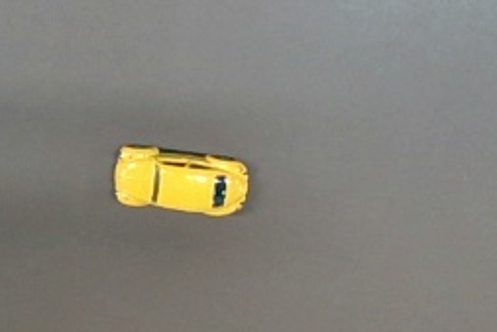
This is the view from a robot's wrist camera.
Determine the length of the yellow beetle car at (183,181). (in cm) 10.3 centimeters.
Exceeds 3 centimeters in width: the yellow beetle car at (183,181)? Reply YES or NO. YES.
